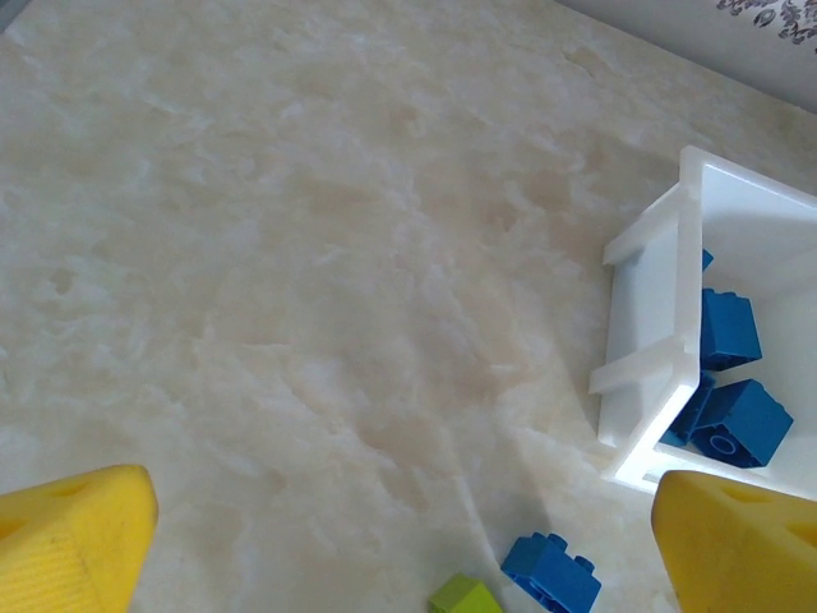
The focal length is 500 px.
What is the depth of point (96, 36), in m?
0.310
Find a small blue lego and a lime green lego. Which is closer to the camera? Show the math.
Small blue lego: at (730, 344), depth: about 28.7 cm
Lime green lego: at (464, 594), depth: about 21.4 cm
Comparison: 21.4 < 28.7
Answer: lime green lego
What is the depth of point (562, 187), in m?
0.350
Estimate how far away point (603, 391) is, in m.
0.285
